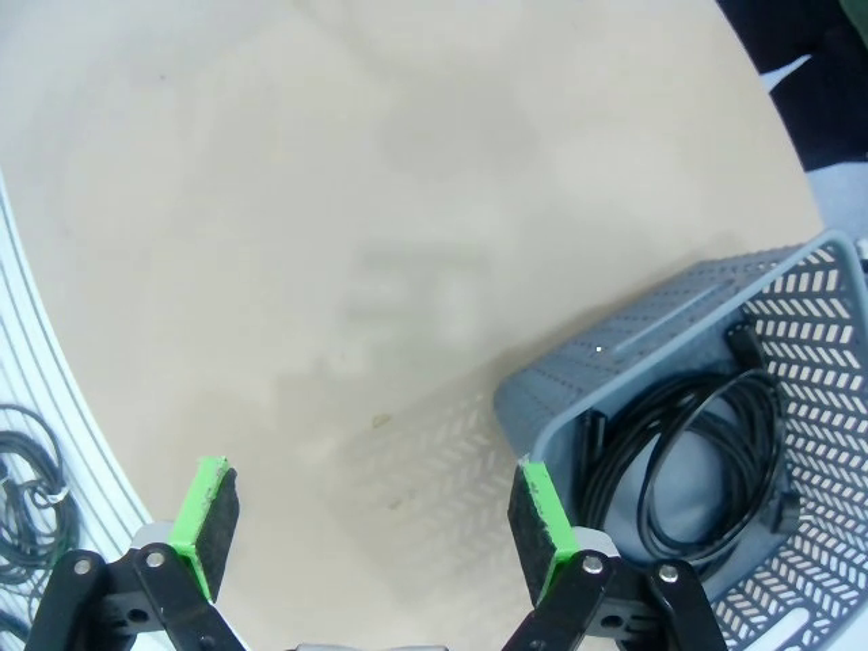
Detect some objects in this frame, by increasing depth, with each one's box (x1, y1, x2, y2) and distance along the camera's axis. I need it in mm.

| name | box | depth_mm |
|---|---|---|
| gray plastic basket | [495, 232, 868, 651] | 252 |
| black coiled cable | [578, 369, 784, 578] | 322 |

